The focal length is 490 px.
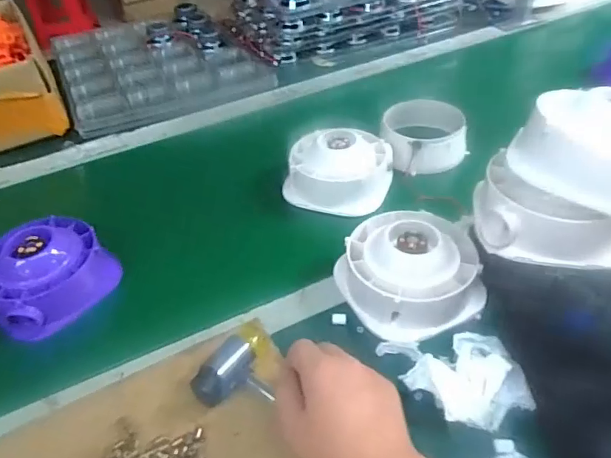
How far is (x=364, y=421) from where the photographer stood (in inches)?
13.89

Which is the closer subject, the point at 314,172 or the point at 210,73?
the point at 314,172

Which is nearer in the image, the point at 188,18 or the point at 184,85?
the point at 184,85

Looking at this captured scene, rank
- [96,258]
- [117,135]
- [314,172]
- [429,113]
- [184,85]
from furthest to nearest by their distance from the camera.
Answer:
[184,85]
[117,135]
[429,113]
[314,172]
[96,258]

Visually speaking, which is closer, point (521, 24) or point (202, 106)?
point (202, 106)

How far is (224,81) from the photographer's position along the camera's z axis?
0.900 m

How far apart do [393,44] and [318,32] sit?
207 millimetres

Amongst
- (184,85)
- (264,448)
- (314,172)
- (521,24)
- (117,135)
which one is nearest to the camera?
(264,448)

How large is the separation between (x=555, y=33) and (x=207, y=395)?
3.810 feet

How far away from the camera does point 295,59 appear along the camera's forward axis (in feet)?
3.267

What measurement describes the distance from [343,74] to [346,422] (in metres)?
0.710

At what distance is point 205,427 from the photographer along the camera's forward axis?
1.379ft

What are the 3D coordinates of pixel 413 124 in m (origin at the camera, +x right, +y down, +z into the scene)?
(0.152, -0.148, 0.701)

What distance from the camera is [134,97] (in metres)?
0.856

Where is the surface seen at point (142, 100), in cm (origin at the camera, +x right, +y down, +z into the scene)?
(-29.0, -22.9, 85.5)

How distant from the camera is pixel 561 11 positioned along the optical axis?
1124 mm

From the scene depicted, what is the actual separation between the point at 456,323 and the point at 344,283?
12.1cm

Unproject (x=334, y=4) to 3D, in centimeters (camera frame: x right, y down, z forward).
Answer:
(5.5, -43.3, 94.5)

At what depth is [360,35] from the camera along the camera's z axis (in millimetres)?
1029

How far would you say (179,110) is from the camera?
2.807 ft

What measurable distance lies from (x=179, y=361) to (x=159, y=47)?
0.775m

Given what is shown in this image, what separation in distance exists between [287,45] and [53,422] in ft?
2.513

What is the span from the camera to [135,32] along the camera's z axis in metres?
1.067
